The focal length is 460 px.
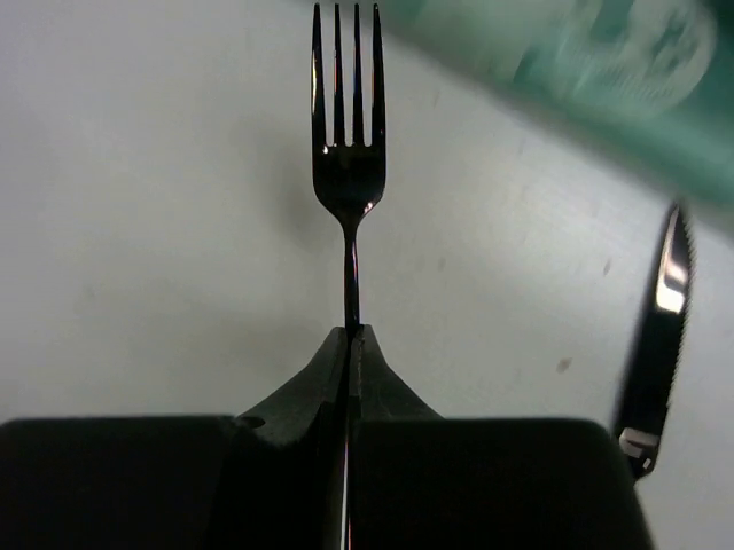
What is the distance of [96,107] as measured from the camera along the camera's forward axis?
0.220m

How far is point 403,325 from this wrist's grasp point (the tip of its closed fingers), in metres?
0.067

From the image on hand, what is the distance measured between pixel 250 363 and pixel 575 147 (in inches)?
7.07

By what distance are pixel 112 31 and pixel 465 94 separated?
0.571ft

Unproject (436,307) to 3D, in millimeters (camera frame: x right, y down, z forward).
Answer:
(31, 14, 212)

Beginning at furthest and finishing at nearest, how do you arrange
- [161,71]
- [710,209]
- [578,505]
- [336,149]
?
[161,71] → [710,209] → [336,149] → [578,505]

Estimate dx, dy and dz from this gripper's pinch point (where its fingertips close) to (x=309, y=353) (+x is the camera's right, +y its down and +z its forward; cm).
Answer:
(-2.3, 1.6, 6.6)

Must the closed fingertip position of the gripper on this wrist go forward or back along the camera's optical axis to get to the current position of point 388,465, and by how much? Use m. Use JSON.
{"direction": "back", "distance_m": 0.118}

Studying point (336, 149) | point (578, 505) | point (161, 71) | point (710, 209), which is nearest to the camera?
point (578, 505)

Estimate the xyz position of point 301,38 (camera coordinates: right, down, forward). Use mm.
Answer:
(-33, -115, 215)

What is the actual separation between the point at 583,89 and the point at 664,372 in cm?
13.2

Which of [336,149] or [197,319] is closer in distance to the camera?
[336,149]

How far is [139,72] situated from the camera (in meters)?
0.219

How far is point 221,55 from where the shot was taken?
0.217 m

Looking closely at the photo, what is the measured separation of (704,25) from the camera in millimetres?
195

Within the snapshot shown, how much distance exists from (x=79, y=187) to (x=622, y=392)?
10.90 inches

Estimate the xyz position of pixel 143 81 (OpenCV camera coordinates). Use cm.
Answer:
(-11.0, -9.6, 21.9)

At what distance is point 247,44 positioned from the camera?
0.217 meters

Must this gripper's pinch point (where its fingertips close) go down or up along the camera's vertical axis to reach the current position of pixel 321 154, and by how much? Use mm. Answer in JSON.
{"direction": "up", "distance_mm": 59}

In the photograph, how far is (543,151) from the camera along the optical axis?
0.682 feet

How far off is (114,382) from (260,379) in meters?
0.074

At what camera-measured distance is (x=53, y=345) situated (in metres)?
0.223

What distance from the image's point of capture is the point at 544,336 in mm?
209

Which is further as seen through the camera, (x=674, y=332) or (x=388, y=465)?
(x=674, y=332)

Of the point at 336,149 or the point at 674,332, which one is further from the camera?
the point at 674,332

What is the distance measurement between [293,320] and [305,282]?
19 millimetres

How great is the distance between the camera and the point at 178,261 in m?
0.219
